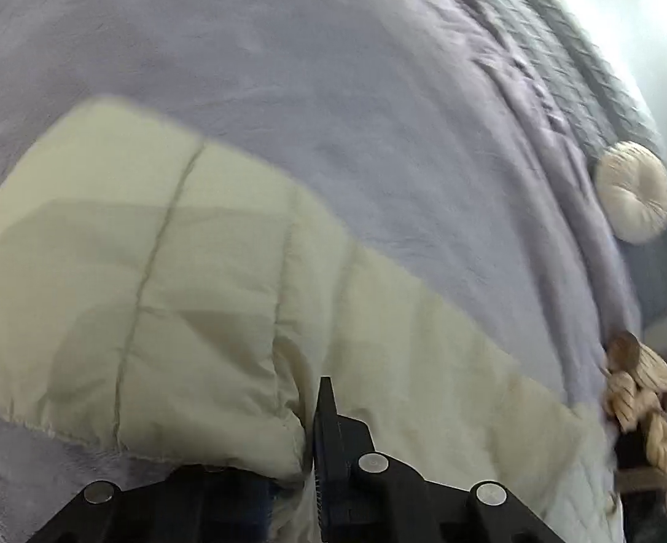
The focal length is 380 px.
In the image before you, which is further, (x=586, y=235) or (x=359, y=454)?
(x=586, y=235)

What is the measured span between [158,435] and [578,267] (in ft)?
2.629

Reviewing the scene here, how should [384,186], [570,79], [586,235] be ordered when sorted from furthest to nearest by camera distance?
[570,79]
[586,235]
[384,186]

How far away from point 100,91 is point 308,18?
19.6 centimetres

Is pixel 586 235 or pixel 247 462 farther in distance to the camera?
pixel 586 235

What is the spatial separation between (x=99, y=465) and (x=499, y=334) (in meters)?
0.231

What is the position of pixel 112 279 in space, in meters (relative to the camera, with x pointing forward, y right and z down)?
(0.079, -0.052, 0.001)

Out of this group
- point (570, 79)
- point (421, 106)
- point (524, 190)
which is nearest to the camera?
point (421, 106)

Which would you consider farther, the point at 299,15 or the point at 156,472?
the point at 299,15

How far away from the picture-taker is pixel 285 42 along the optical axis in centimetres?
19.8

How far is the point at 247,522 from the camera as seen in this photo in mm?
61

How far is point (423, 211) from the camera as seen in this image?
0.718ft

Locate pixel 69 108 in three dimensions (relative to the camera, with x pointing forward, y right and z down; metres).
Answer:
(0.093, -0.084, -0.055)

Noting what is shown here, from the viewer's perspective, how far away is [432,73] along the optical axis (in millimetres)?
405

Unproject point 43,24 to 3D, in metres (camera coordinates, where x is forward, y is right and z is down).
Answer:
(0.094, -0.111, -0.103)

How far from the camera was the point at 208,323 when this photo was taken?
0.286ft

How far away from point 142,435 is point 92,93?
11.1 centimetres

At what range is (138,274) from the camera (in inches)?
3.30

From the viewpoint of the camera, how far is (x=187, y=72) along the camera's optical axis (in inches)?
5.35

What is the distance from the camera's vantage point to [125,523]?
2.10 inches

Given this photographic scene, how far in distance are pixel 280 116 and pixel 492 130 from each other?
37.6 cm

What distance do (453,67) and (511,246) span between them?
0.401m

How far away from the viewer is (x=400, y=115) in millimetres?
262
